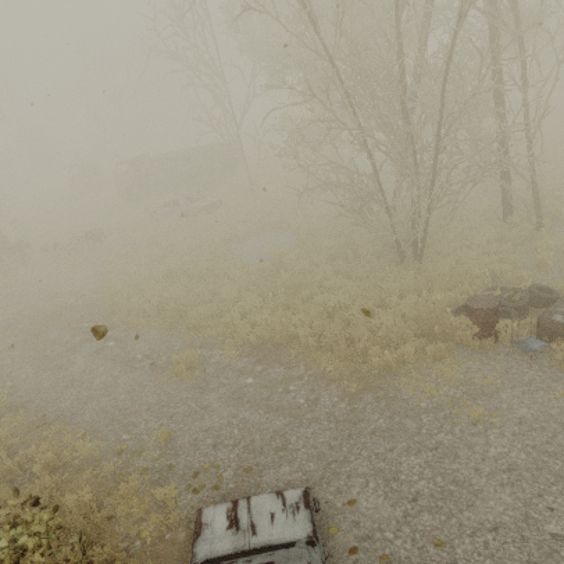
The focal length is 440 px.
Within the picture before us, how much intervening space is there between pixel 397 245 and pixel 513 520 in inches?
313

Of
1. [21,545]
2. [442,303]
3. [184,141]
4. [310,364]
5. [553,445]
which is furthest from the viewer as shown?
[184,141]

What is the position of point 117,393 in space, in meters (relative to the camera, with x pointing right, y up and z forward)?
(-3.87, -2.62, 10.14)

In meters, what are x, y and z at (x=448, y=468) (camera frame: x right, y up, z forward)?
(2.41, -2.74, 6.60)

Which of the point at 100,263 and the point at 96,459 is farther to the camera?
the point at 100,263

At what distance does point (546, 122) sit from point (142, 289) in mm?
22763

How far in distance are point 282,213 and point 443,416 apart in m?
13.4

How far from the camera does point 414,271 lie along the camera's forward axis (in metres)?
12.1

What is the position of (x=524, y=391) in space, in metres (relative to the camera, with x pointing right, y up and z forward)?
(4.08, -1.85, 7.73)

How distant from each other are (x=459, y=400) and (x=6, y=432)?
894cm

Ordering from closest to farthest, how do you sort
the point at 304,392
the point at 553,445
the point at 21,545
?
the point at 21,545 → the point at 553,445 → the point at 304,392

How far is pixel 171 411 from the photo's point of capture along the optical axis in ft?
30.2

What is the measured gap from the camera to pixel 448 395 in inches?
313

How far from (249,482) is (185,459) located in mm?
1412

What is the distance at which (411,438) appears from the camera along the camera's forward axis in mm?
7230

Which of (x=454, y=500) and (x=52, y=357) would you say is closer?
(x=454, y=500)

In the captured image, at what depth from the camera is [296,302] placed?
37.2ft

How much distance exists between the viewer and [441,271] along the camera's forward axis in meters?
11.5

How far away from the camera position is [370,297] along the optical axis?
11328 mm

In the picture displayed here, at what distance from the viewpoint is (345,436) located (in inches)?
301

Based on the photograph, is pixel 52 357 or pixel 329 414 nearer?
pixel 329 414

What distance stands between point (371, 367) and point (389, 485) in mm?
3067

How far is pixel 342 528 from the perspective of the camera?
19.8 ft
